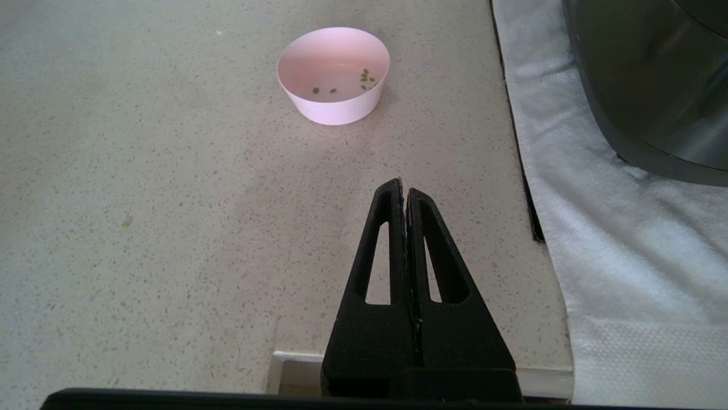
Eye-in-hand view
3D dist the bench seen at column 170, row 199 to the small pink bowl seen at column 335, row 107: 0.192 m
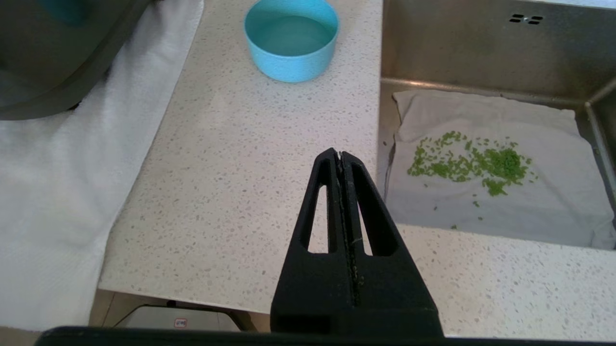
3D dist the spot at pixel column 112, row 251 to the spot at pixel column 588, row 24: 0.756 m
